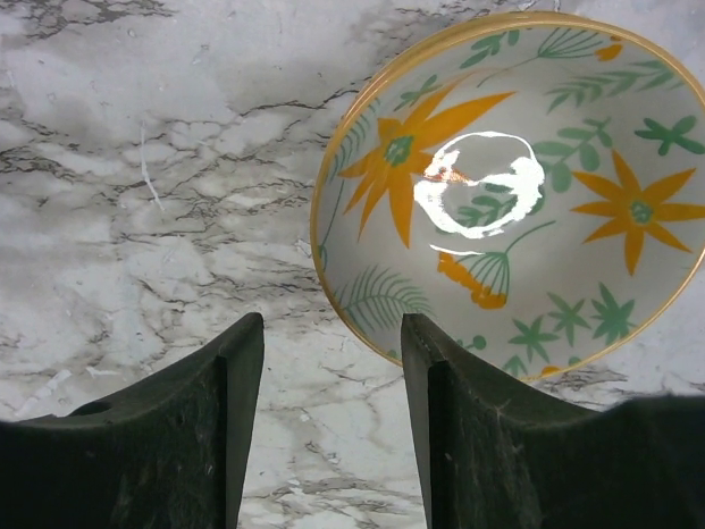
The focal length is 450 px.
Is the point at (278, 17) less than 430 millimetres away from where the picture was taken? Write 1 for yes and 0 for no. 1
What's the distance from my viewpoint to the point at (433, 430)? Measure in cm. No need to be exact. 10 centimetres.
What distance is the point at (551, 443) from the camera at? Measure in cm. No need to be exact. 5 centimetres.
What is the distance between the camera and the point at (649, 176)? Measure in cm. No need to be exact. 15 centimetres.
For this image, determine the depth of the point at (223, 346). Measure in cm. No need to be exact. 11 centimetres.
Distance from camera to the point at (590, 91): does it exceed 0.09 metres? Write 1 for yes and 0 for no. 1
